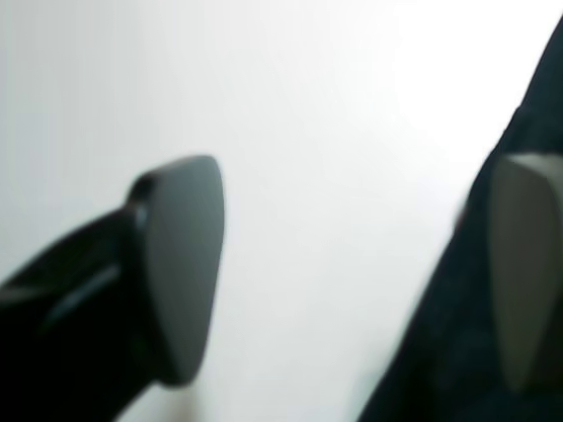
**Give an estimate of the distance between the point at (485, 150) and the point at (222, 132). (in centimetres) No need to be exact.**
11 centimetres

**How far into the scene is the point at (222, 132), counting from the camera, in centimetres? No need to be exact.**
24 centimetres

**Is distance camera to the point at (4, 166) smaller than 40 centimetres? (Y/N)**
Y

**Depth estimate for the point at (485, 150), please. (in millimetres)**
213 millimetres

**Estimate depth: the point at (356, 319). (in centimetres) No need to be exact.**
21 centimetres

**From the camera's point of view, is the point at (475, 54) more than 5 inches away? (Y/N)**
Y

